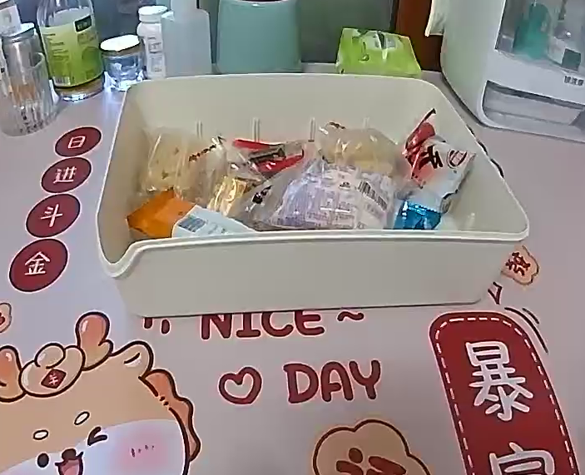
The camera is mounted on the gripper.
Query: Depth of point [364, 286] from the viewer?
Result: 37.8 centimeters
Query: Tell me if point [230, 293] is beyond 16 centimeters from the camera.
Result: yes
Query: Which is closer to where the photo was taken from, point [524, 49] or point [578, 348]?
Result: point [578, 348]
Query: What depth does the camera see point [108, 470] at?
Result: 28.8 centimeters
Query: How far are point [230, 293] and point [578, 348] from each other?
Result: 30.3 centimeters
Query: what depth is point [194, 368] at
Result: 35.2 centimeters
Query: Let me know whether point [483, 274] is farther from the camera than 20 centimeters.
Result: yes
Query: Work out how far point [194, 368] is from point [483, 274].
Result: 23.3 centimeters
